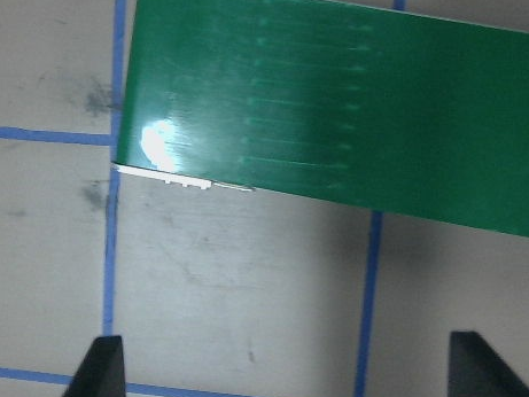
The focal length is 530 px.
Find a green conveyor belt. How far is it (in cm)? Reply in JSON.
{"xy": [391, 111], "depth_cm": 39.8}
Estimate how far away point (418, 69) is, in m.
0.393
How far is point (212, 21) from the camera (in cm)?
39.5
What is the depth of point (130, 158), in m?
0.411
